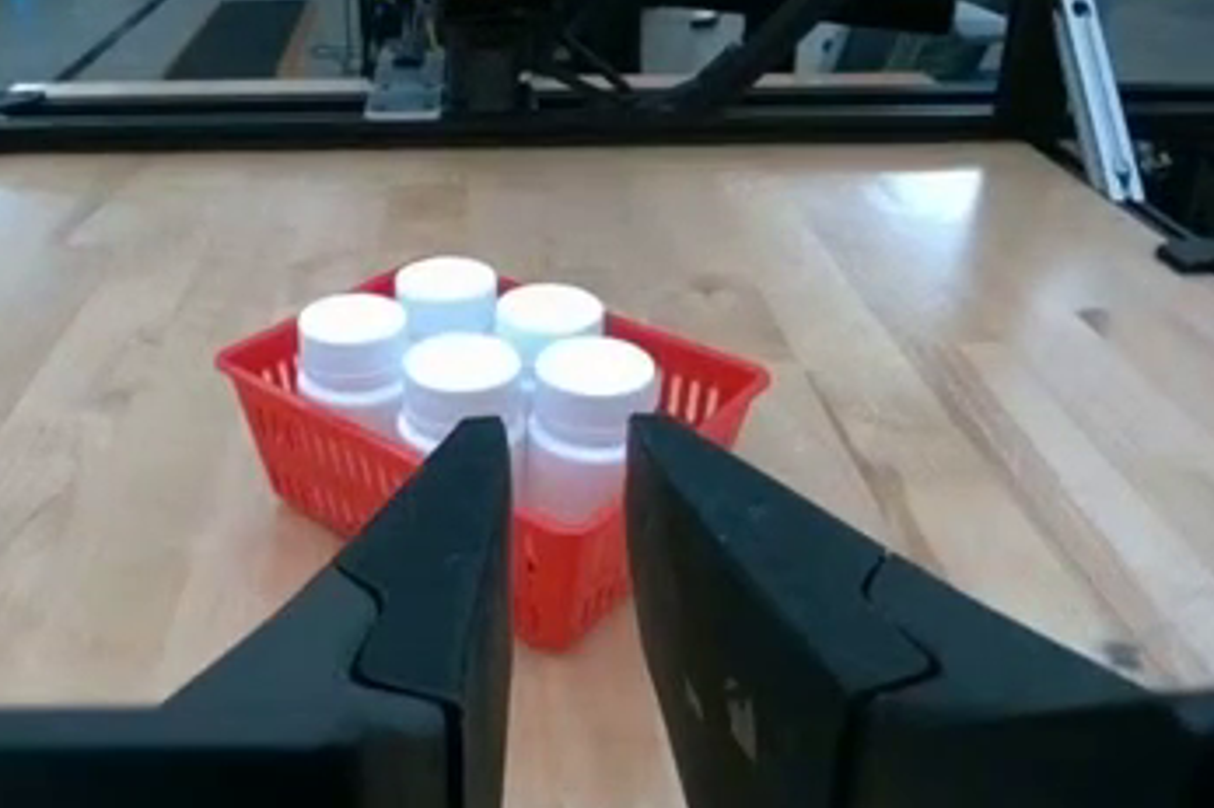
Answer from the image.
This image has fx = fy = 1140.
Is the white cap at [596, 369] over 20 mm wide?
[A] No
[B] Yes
B

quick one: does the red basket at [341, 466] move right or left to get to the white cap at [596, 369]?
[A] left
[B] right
B

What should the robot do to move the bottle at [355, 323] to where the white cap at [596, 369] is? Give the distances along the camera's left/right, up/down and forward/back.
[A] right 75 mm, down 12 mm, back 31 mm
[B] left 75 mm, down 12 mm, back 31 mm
A

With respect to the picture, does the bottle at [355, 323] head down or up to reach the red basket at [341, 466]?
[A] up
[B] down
B

